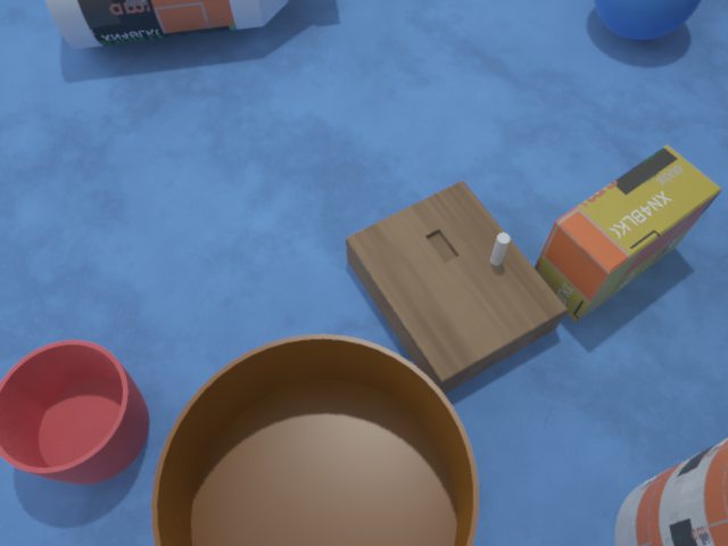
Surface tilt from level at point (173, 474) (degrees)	90
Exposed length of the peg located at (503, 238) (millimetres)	18
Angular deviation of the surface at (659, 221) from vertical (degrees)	90
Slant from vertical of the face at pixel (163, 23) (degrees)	13
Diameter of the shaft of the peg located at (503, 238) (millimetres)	5
